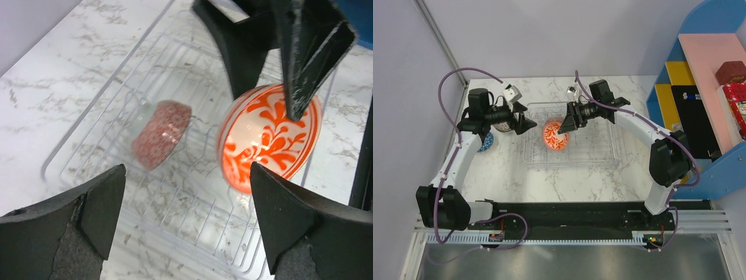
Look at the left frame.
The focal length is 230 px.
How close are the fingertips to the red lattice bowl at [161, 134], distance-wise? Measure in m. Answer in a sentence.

The distance from the fingertips to the red lattice bowl at [161, 134] is 0.151 meters.

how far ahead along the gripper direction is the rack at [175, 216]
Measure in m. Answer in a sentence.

The approach depth from the fingertips to the rack at [175, 216] is about 0.062 meters.

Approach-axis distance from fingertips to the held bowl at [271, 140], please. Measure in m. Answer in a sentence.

To be level with the held bowl at [271, 140], the gripper must still advance 0.056 meters.

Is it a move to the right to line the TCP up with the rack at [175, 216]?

no

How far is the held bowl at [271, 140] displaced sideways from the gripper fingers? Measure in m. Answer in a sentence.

To line the gripper up with the held bowl at [271, 140], it needs to move 0.079 meters to the right.

